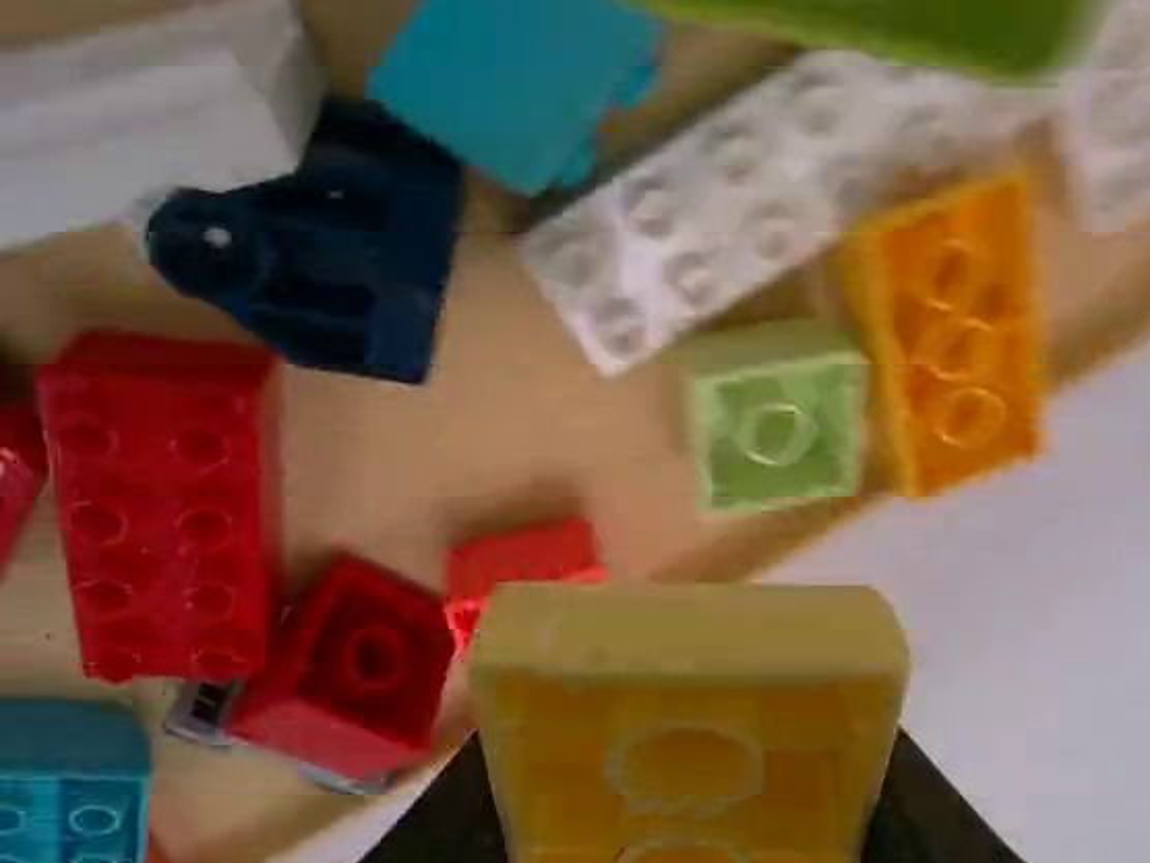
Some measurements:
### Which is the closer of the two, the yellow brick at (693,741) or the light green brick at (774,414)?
yellow brick

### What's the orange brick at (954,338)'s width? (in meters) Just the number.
0.035

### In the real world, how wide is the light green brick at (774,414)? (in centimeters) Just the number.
3.5

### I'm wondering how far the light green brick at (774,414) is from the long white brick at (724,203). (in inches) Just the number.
1.6

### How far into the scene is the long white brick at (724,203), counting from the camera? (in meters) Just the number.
0.146

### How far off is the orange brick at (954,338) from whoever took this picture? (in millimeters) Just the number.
162

